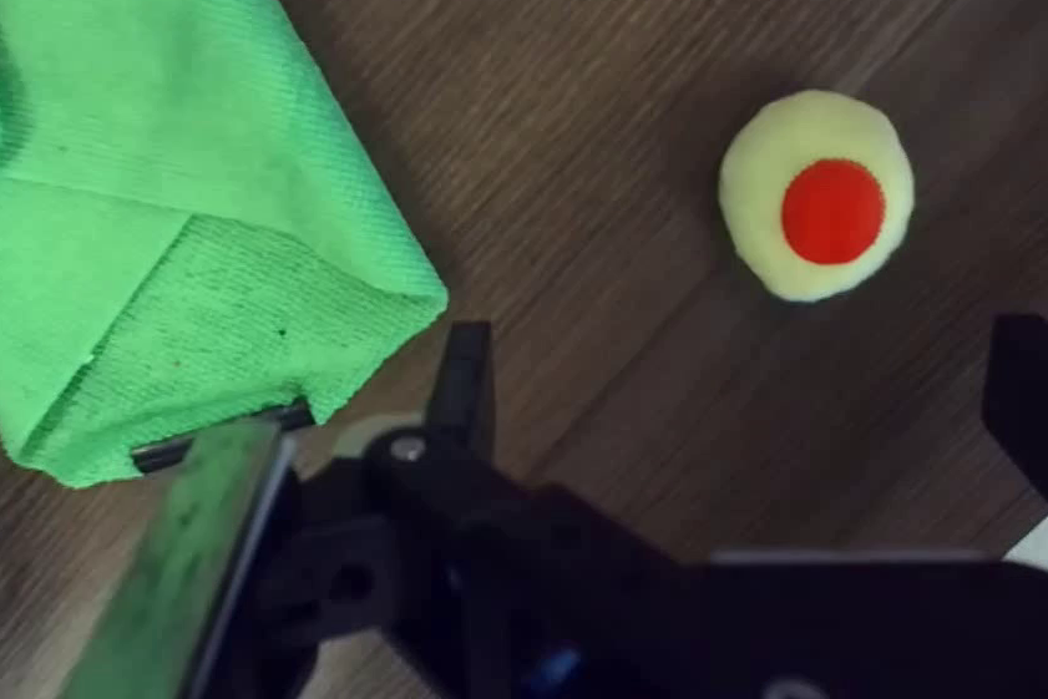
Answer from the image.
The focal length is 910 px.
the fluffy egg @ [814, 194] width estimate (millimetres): 50
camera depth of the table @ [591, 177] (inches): 10.1
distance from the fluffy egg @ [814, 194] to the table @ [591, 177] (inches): 2.4
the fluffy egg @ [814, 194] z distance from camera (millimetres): 236
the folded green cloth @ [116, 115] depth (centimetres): 21.7
